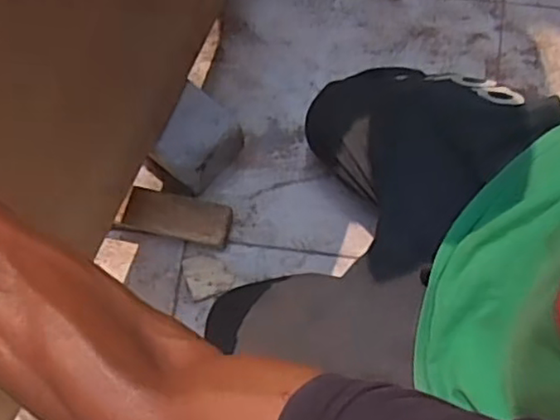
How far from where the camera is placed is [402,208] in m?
0.689

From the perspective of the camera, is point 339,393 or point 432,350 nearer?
point 339,393

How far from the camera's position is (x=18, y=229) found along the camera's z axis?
0.326 meters

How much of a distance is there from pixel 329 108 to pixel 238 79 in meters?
0.187

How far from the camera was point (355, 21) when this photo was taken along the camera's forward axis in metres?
0.934

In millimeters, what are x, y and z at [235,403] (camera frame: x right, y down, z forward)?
(-16, 72, 245)

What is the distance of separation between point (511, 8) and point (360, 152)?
0.376m

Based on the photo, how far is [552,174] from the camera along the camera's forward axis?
56.5 centimetres

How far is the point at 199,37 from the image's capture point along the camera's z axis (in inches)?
32.21

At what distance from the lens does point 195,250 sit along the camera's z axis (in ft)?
2.897

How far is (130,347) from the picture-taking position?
0.287 metres

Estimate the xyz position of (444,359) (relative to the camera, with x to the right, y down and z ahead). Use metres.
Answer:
(0.146, 0.133, 0.572)

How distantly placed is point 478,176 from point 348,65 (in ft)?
1.140

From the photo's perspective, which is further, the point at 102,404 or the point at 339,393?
the point at 102,404

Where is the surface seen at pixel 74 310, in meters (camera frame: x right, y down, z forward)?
(-0.091, 0.044, 0.294)

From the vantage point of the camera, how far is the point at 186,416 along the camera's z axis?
0.251 metres

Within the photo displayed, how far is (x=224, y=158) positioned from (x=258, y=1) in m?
0.231

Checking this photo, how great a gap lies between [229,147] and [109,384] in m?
0.650

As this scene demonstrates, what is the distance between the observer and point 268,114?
2.990ft

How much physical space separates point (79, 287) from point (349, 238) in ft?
1.944

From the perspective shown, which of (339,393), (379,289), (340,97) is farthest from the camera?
(340,97)

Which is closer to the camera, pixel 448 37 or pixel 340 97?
pixel 340 97

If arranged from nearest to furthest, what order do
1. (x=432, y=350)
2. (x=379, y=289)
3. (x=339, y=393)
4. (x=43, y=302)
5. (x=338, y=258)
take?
1. (x=339, y=393)
2. (x=43, y=302)
3. (x=432, y=350)
4. (x=379, y=289)
5. (x=338, y=258)
